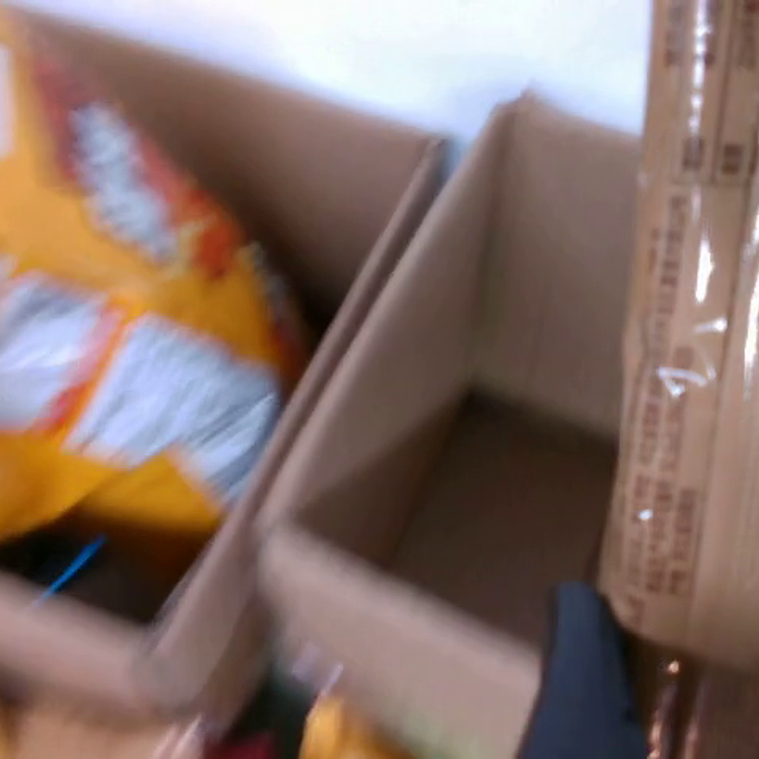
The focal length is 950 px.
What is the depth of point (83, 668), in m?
0.28
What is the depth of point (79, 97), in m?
0.31
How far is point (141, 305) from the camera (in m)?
0.29
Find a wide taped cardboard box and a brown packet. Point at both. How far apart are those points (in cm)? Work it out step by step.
Wide taped cardboard box: at (440, 490), depth ≈ 44.6 cm
Brown packet: at (713, 46), depth ≈ 8.6 cm
Gap in the image plane ≈ 7.6 cm
Depth gap = 44.6 - 8.6 = 36.0 cm
Total distance = √(gap in the image plane² + depth gap²) = √(7.6² + 36.0²) = 36.8 cm
